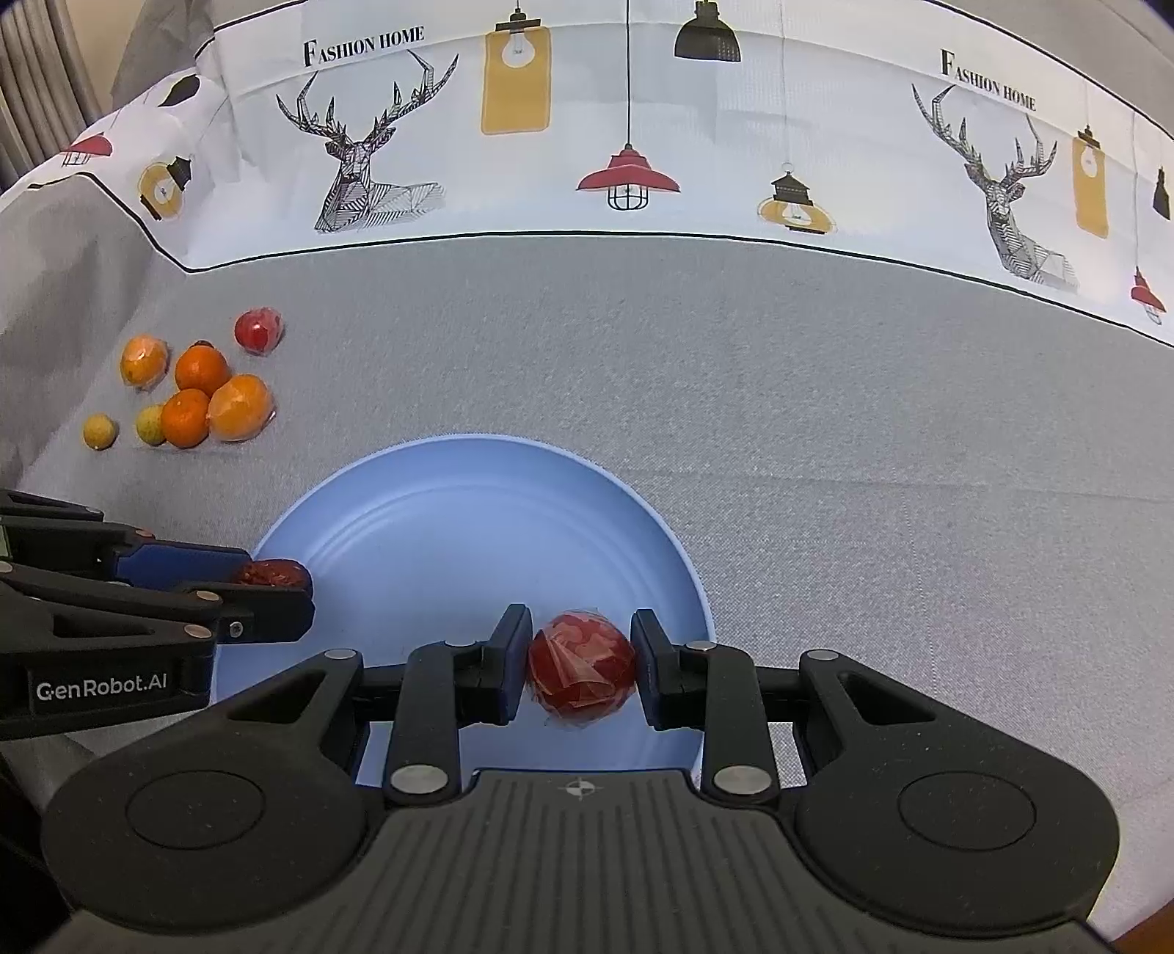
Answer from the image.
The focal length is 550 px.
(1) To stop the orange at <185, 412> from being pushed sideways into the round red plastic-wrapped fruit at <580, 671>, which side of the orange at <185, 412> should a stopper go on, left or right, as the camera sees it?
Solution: right
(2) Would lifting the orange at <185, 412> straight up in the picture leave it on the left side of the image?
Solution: yes
